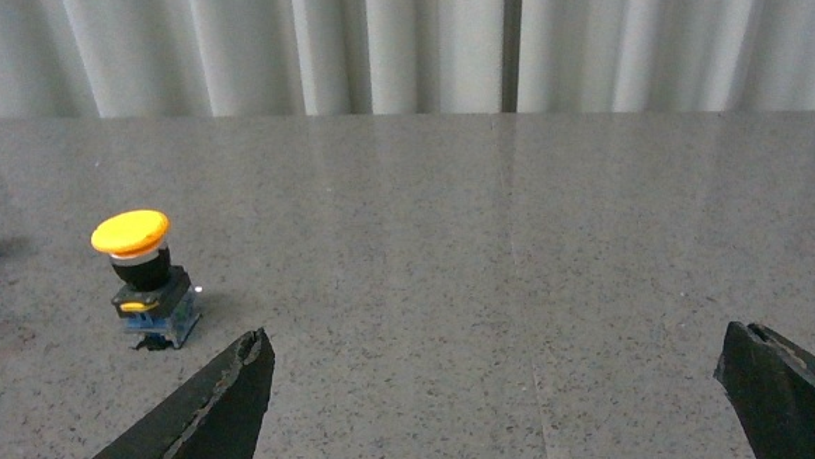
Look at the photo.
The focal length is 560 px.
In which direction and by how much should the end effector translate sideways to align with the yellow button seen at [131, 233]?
17.5 centimetres to the left
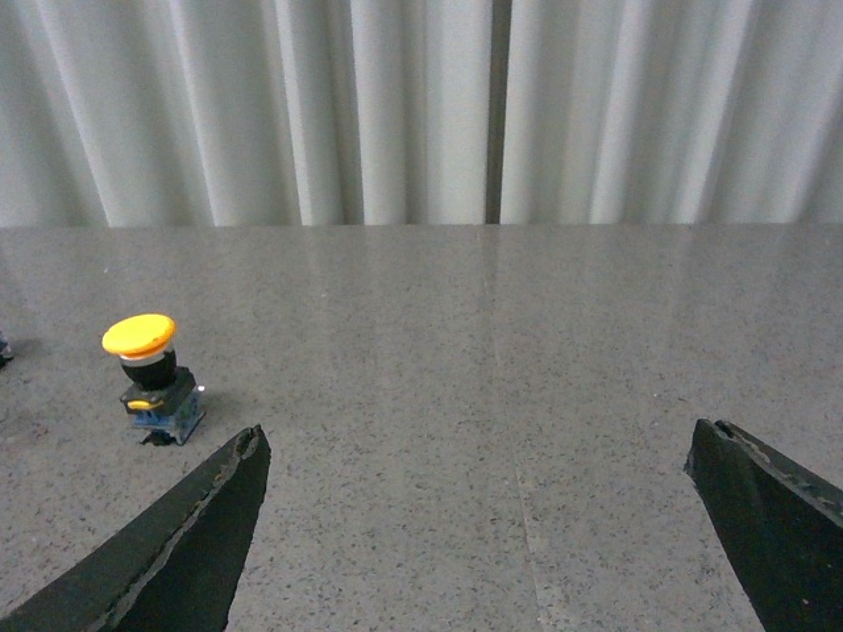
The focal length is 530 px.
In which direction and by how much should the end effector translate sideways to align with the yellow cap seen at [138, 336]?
17.4 centimetres to the left
